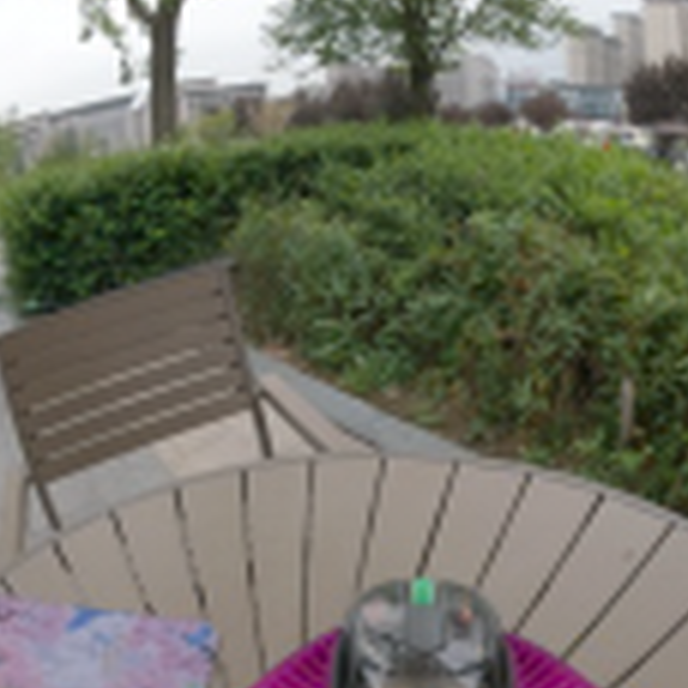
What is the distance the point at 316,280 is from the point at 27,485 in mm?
1850

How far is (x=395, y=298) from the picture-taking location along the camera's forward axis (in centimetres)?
240.2

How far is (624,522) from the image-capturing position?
0.401 metres

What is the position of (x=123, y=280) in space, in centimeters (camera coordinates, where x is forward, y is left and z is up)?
(323.1, 144.3, 45.8)

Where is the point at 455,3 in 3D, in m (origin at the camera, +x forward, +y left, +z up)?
(5.274, -1.099, 4.206)

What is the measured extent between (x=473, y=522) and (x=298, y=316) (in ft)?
7.495

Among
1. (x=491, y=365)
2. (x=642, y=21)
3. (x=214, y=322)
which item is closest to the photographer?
(x=214, y=322)

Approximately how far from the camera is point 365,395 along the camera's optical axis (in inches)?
91.10

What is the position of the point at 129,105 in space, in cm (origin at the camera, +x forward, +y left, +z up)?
(477.4, 230.6, 256.6)

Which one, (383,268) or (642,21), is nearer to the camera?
(383,268)

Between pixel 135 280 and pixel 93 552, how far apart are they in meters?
3.123

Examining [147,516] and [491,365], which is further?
[491,365]

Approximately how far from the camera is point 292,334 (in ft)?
9.018

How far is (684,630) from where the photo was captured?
0.282 metres

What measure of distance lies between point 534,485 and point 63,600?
46.0 cm

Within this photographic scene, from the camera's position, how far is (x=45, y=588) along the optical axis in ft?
1.310

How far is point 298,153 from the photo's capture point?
3.762 metres

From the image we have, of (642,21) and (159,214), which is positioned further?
(642,21)

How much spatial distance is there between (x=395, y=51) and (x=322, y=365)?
4.828 meters

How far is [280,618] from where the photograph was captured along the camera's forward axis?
35.8 cm

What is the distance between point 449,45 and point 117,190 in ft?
14.522

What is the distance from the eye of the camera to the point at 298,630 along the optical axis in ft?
1.131

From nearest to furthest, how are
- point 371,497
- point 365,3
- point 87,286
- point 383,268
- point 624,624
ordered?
1. point 624,624
2. point 371,497
3. point 383,268
4. point 87,286
5. point 365,3
